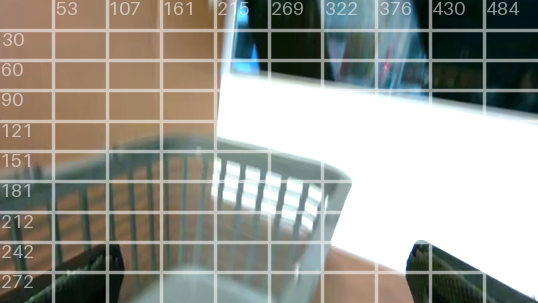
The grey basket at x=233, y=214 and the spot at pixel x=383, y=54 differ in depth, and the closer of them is the grey basket at x=233, y=214.
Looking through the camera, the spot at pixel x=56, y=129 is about 47.4 centimetres away.
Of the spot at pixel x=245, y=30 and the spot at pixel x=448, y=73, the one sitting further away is the spot at pixel x=245, y=30.
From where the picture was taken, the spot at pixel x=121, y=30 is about 53.5 centimetres away.
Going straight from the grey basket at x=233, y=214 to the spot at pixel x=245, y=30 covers 49.7 centimetres.
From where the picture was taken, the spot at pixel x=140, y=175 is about 42.7 centimetres away.
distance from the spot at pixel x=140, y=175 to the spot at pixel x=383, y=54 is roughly 54.0 centimetres
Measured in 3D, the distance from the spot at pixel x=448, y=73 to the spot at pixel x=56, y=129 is 72.1 centimetres.
